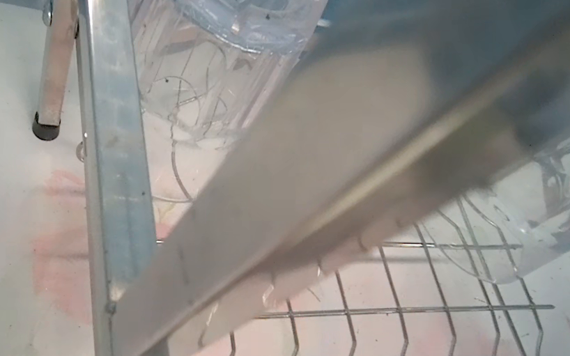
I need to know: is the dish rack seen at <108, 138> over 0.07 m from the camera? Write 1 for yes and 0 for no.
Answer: 1
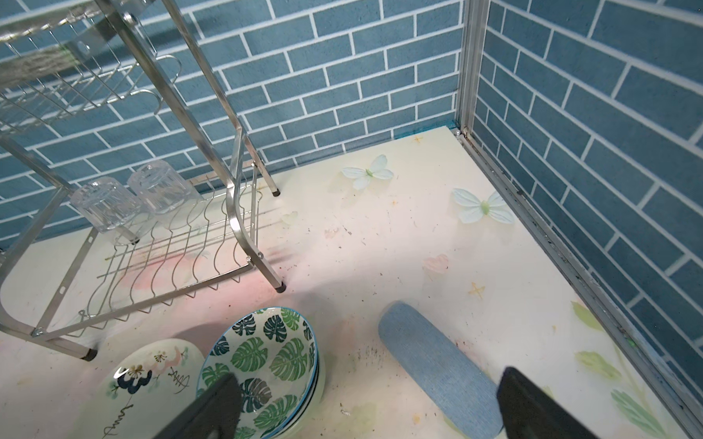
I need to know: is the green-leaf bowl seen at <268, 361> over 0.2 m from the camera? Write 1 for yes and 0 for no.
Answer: 1
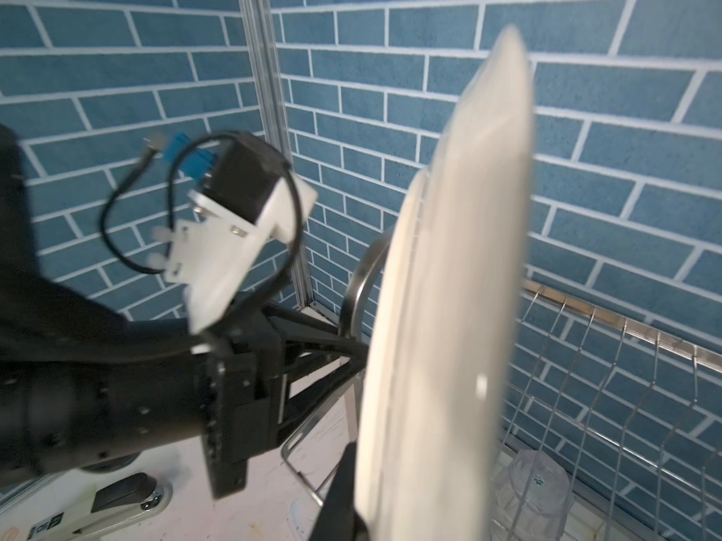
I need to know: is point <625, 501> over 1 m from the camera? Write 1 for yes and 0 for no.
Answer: 0
